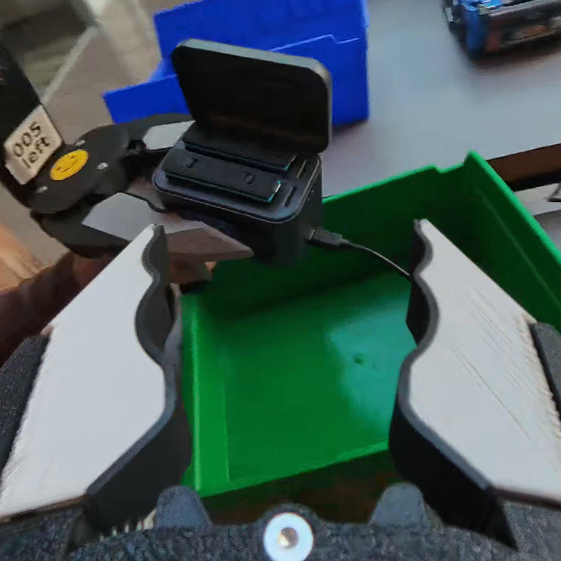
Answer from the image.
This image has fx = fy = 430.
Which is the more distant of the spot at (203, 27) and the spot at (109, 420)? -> The spot at (203, 27)
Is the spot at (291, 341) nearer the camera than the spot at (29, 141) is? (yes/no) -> No
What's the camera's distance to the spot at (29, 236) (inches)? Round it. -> 77 in
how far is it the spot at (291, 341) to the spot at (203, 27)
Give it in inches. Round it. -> 18 in
